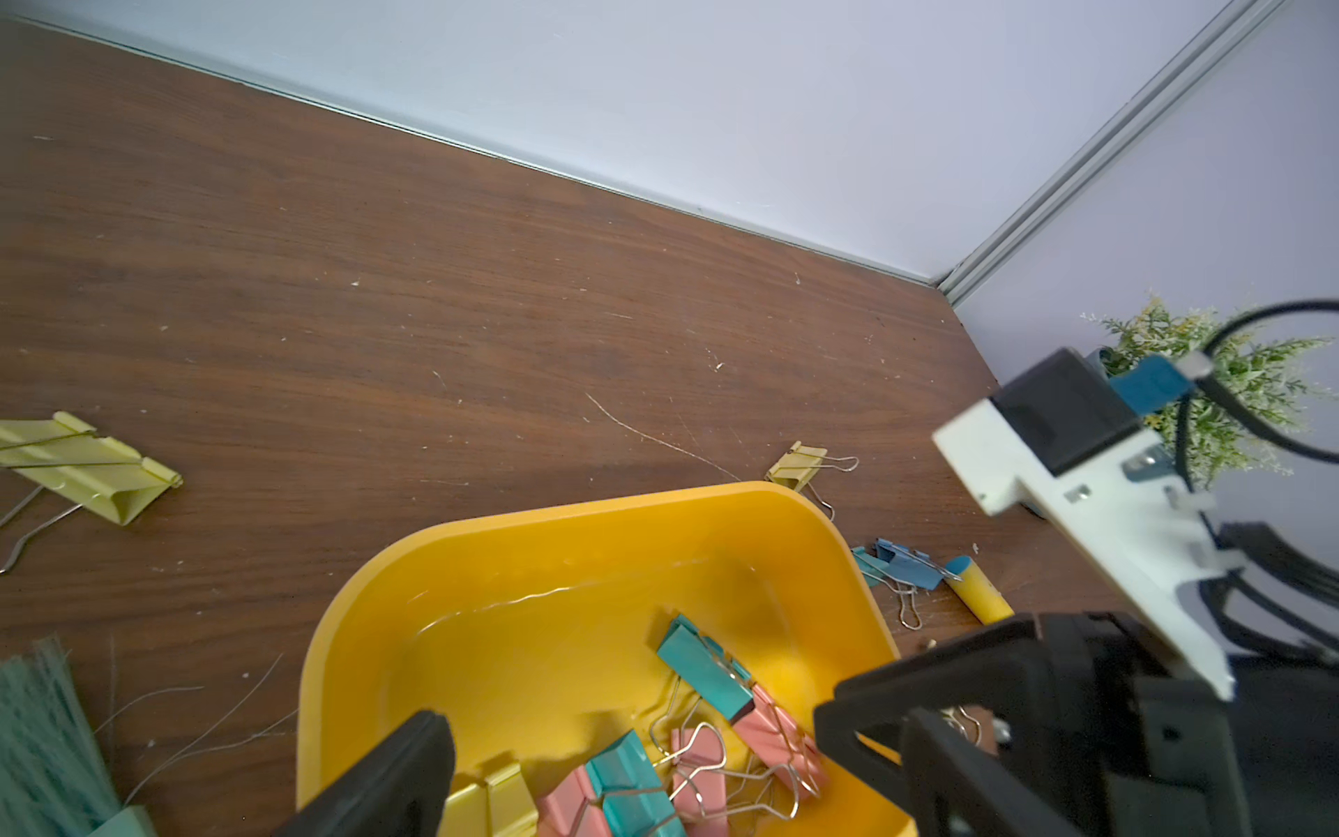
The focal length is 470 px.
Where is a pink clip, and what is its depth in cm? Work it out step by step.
Pixel: (769, 730)
Opposite edges: (761, 760), (798, 725)
Span in the image = sqrt((798 - 761)^2 + (760 - 725)^2) = 51 px
Physical span ≈ 2.8 cm
Distance = focal length * physical span / span in the image = 470 * 2.8 / 51 = 25.8 cm
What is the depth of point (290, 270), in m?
0.28
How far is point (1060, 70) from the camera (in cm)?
47.9
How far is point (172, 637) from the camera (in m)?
0.18
